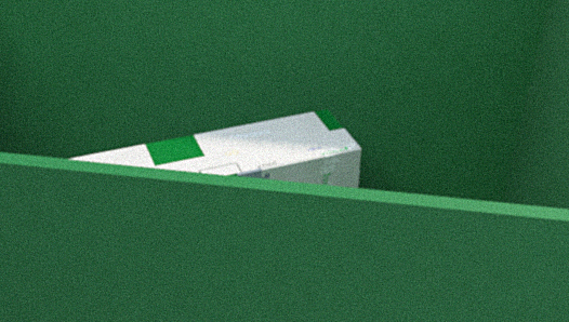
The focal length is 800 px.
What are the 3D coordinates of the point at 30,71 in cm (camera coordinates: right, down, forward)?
(-13.6, -4.8, 42.5)

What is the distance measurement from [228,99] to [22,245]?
0.679 ft

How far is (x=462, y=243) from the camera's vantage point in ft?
0.667

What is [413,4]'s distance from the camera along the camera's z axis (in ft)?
1.233

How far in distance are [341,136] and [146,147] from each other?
3.51 inches

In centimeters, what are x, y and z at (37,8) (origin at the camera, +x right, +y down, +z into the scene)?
(-12.6, -7.8, 40.2)

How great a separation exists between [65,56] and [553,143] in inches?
9.67

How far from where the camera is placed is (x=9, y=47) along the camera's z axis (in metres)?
0.418

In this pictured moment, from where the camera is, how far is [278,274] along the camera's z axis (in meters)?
0.218

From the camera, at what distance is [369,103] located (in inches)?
16.10

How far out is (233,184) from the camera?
8.01 inches

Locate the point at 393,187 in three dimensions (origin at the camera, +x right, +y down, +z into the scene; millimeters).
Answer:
(59, 14, 437)

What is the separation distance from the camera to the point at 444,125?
0.411 metres

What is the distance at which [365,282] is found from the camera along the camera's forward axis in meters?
0.215

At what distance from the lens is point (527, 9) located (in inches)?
14.56
